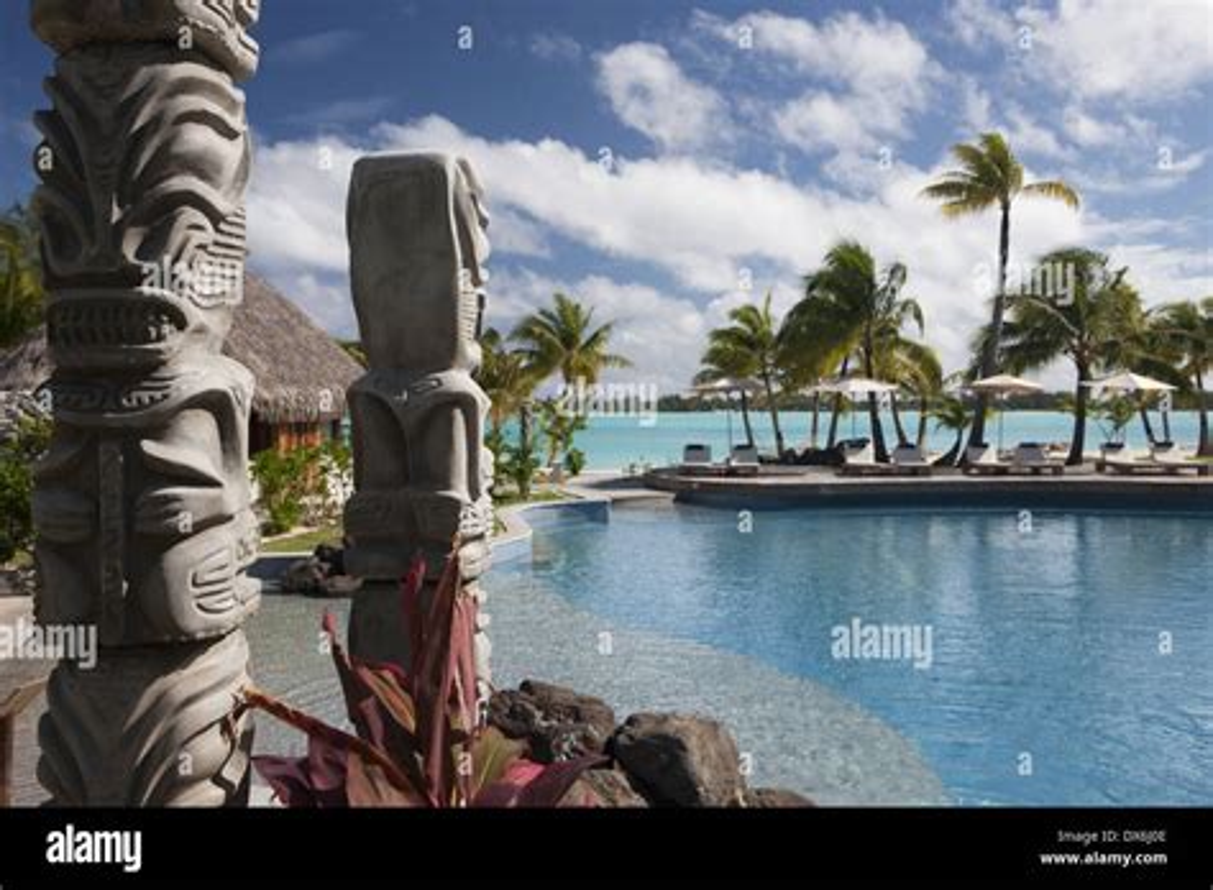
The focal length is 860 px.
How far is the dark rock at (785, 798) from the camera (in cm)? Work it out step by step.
Edges: (745, 802), (814, 802)
Real span ≈ 34.4 cm
Span in pixels = 814 - 745 = 69 px
Distance = focal length · real span / span in pixels = 860 · 34.4 / 69 = 428.8 cm
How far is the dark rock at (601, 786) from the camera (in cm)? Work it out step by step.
Edges: (564, 801), (645, 801)
Real span ≈ 38.3 cm
Span in pixels = 645 - 564 = 81 px
Distance = focal length · real span / span in pixels = 860 · 38.3 / 81 = 406.6 cm
